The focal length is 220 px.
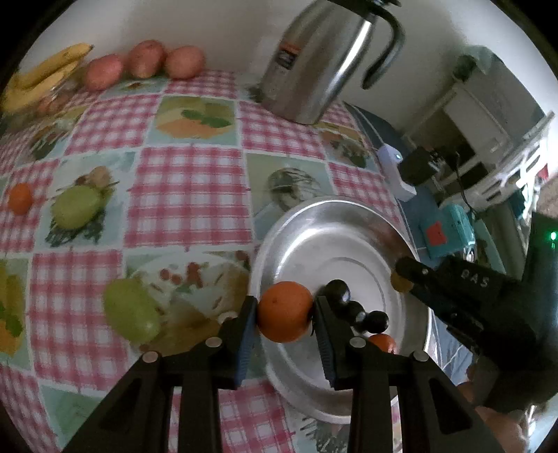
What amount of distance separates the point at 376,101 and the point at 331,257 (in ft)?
1.58

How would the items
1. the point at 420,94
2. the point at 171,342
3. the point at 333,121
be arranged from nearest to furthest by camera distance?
the point at 171,342, the point at 333,121, the point at 420,94

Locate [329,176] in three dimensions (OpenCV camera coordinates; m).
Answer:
(0.064, -0.094, 0.277)

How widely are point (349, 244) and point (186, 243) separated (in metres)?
0.18

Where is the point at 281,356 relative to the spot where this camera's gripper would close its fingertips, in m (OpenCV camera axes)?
(0.000, 0.059, 0.034)

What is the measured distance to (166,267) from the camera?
6.29 inches

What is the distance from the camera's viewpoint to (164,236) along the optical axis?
16.8 centimetres

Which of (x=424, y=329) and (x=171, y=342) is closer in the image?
(x=171, y=342)

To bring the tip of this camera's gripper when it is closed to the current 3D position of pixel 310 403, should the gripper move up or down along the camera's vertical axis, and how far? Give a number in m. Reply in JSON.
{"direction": "down", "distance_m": 0.089}

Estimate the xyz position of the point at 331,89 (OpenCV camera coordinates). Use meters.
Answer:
(0.073, -0.236, 0.255)

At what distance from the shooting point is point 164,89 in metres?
0.23

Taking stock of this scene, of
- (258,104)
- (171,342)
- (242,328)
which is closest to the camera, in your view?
(242,328)

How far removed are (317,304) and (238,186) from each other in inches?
6.10

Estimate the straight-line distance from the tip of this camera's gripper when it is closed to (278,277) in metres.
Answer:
0.06

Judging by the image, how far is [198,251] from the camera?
0.18 meters

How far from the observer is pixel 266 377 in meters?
0.16

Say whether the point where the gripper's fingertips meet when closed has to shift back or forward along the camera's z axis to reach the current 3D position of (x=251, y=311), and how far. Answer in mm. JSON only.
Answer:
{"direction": "back", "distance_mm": 25}

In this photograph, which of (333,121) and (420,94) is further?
(420,94)

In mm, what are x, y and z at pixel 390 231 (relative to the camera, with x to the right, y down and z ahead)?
(135, -17, 246)

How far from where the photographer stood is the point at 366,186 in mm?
305

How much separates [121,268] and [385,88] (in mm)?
630

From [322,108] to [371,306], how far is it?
0.991ft

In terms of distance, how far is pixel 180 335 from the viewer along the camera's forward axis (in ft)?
0.47

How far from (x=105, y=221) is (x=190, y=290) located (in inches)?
4.23

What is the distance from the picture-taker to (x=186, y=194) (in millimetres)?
190

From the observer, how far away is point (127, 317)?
10.9cm

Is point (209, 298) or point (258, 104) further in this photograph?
point (258, 104)
